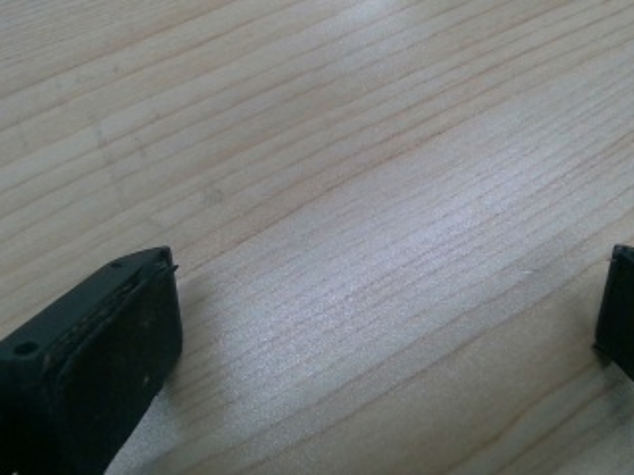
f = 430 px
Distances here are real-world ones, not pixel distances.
Please estimate how far the spot at pixel (553,147) lies from the spot at pixel (446,123).

1.1 inches

Please estimate how far the spot at pixel (244,323) lies from the spot at pixel (563,159).

3.6 inches

Please estimate how far the spot at pixel (36,157) lies from the spot at pixel (484,406).

5.1 inches

What depth does the camera see the spot at pixel (484,406) at?

3.5 inches

